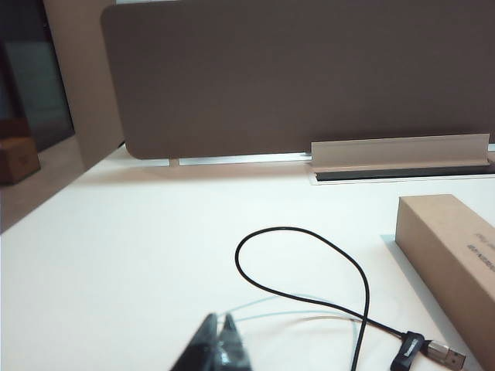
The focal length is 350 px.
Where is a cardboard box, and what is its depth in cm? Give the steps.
Pixel: (19, 161)
Endpoints: (20, 137), (20, 179)
Size in pixels = 179 - 137 = 42 px
Real size ≈ 39.7 cm
Depth = focal length × real size / size in pixels = 350 × 39.7 / 42 = 330.8 cm
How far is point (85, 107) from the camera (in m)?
2.984
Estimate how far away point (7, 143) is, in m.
3.121
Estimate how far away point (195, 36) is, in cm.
70.5
